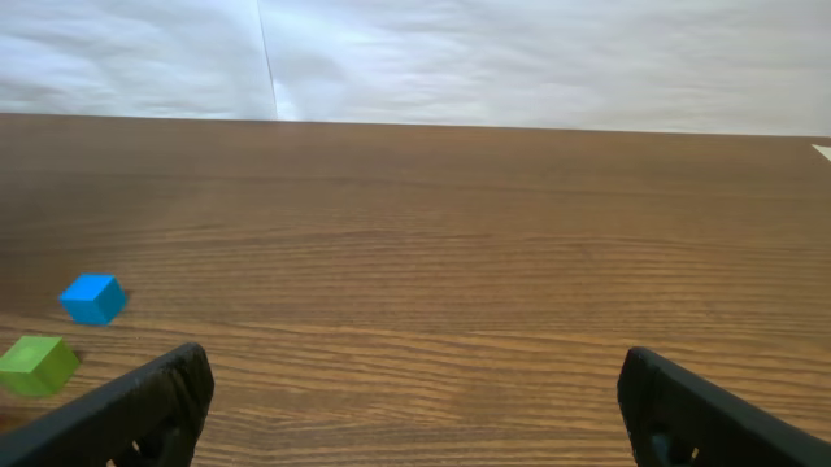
Do you think the blue cube at (94, 299) is too wide for the gripper fingers if they open to 10cm?
A. No
B. Yes

A

Which horizontal direction must the blue cube at (94, 299) itself travel to be centred in the picture?
A. right
B. left

A

Work out the camera-relative left/right, up/down and forward/back move that takes the smaller green cube at (39, 363) to the spot where the blue cube at (94, 299) is.
A. right: 0cm, up: 3cm, forward: 4cm
B. right: 0cm, down: 3cm, forward: 4cm

A

